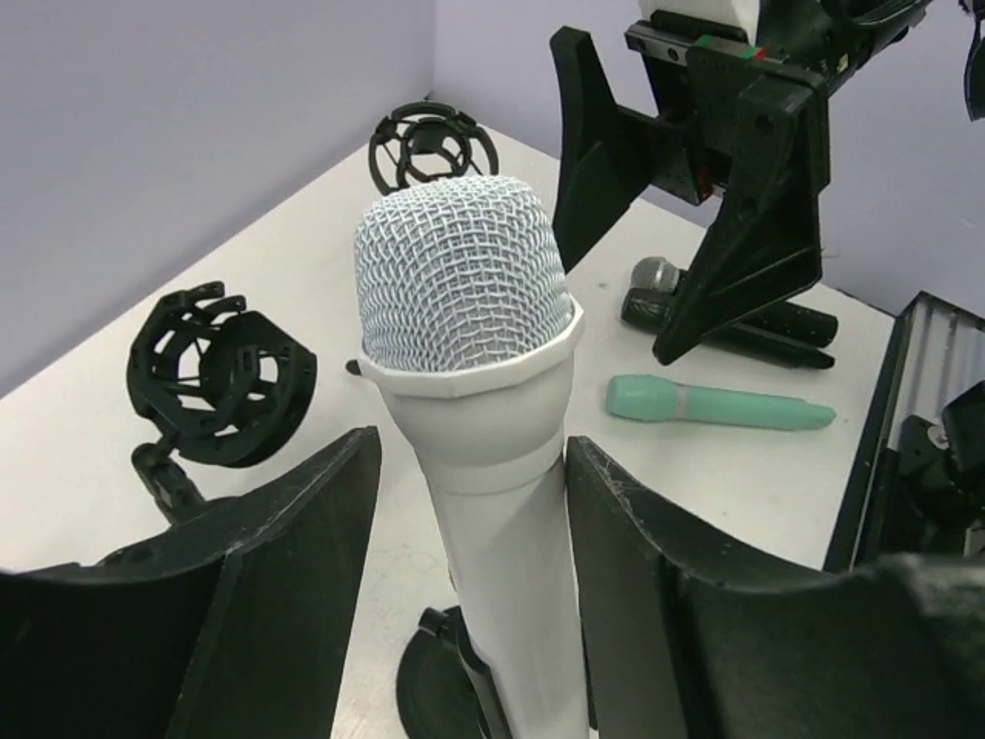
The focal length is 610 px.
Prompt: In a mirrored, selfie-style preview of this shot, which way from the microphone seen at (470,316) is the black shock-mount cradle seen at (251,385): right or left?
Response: right

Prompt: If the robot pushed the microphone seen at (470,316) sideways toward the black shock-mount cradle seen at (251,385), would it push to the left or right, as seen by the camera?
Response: left

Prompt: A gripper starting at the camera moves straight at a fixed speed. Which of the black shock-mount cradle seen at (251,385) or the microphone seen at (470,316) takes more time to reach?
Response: the black shock-mount cradle

